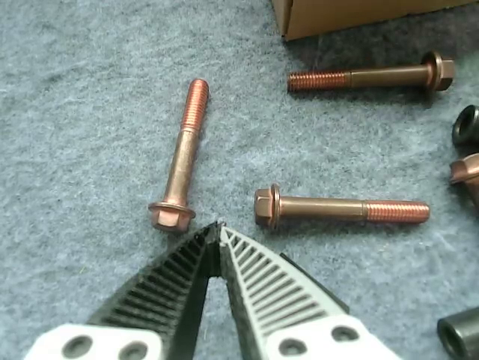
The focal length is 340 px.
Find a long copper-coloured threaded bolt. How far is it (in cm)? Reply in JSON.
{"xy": [273, 206], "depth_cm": 13.9}
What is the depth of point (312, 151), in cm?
16.0
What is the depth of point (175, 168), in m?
0.151
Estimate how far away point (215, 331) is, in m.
0.142
